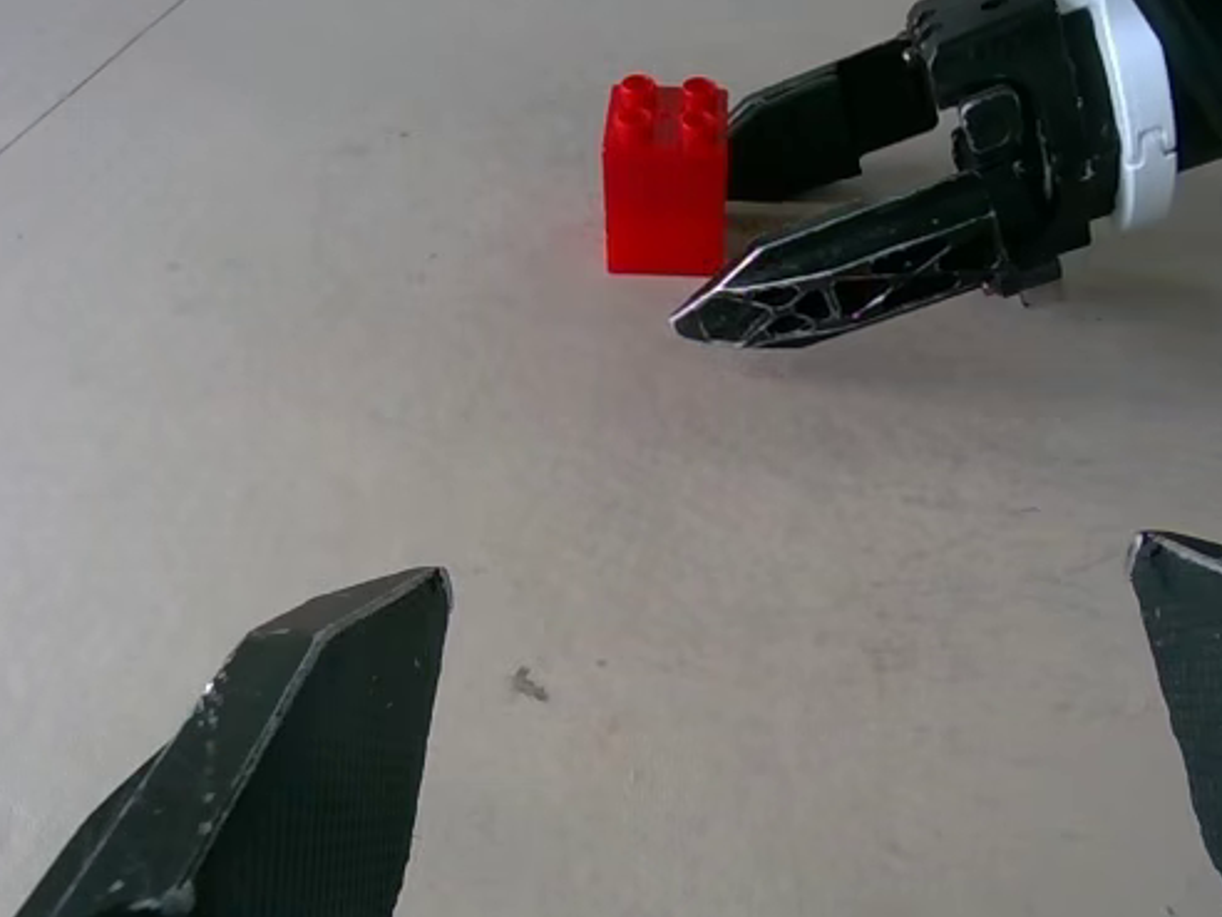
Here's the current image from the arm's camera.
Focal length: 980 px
Query: depth of the red cube at (666, 170)
In cm, please. Tell me briefly.
Result: Measured from the camera, the red cube at (666, 170) is 24cm away.
Query: Can I get the width of the red cube at (666, 170) (cm)? Tell me briefly.
Result: To fit around the red cube at (666, 170), the fingers should spread 3cm.
Query: How long is the red cube at (666, 170) in actual size (cm)? Tell me briefly.
Result: The length of the red cube at (666, 170) is about 5cm.
